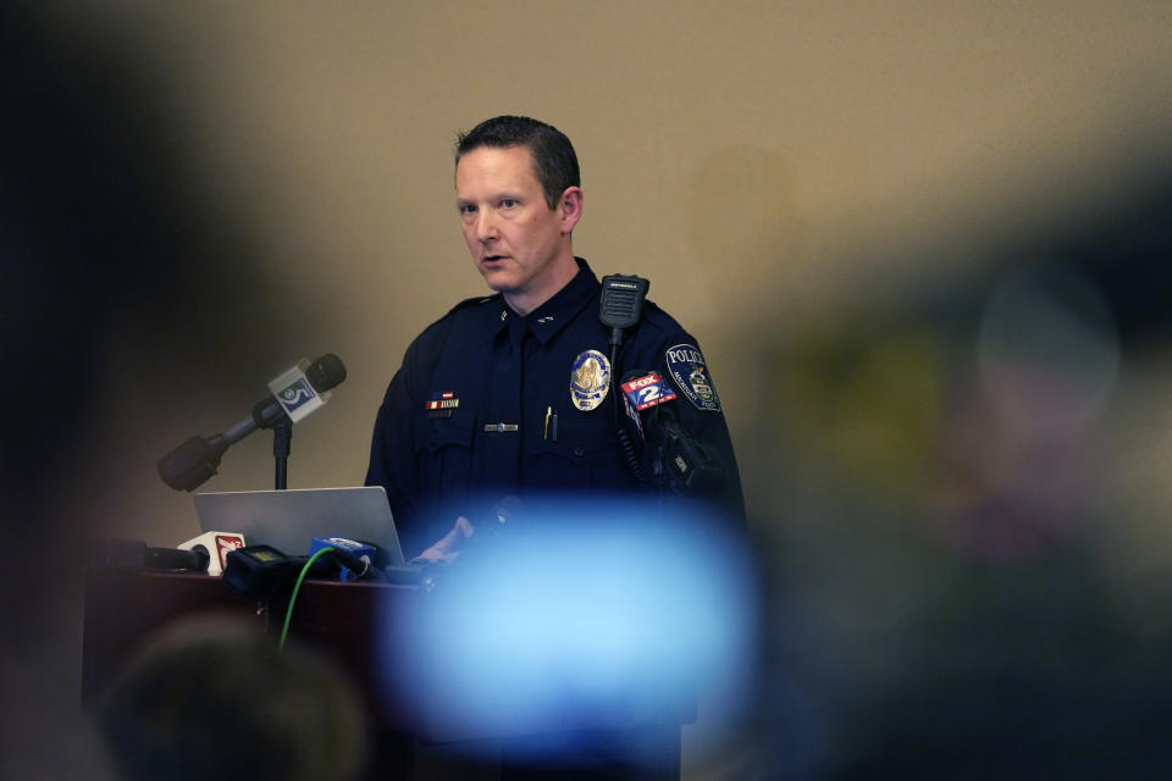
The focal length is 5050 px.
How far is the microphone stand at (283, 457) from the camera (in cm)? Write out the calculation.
Opposite edges: (282, 417), (282, 489)
Physical span across the line of sight ≈ 9.5 cm
Span in pixels = 489 − 417 = 72 px
Distance = focal length × physical span ÷ span in pixels = 5050 × 9.5 ÷ 72 = 666.3 cm
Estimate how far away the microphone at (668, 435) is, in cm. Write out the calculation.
Opposite edges: (661, 379), (717, 498)
Physical span across the line of sight ≈ 16.1 cm
Span in pixels = √((717 − 661)² + (498 − 379)²) = 132 px
Distance = focal length × physical span ÷ span in pixels = 5050 × 16.1 ÷ 132 = 615.9 cm
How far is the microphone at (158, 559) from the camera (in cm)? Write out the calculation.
Opposite edges: (93, 553), (209, 559)
Physical span across the line of sight ≈ 14.5 cm
Span in pixels = √((209 − 93)² + (559 − 553)²) = 116 px
Distance = focal length × physical span ÷ span in pixels = 5050 × 14.5 ÷ 116 = 631.2 cm
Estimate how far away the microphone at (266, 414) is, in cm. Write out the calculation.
Opposite edges: (167, 487), (345, 364)
Physical span across the line of sight ≈ 28.2 cm
Span in pixels = √((345 − 167)² + (487 − 364)²) = 216 px
Distance = focal length × physical span ÷ span in pixels = 5050 × 28.2 ÷ 216 = 659.3 cm
